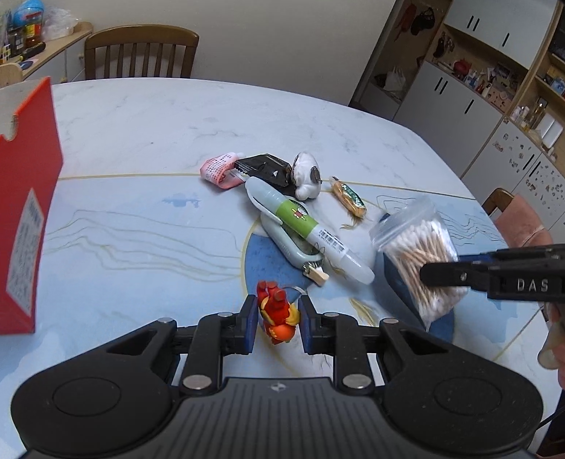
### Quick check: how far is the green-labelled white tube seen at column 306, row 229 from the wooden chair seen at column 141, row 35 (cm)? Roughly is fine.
approximately 102 cm

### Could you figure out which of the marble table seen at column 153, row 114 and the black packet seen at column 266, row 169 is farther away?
the marble table

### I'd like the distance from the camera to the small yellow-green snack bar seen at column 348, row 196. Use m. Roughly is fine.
approximately 0.31 m

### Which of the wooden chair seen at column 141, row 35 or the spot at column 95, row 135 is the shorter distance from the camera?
the spot at column 95, row 135

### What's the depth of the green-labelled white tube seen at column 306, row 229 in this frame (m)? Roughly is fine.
approximately 0.23 m

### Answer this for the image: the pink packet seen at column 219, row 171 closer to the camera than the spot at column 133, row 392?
no

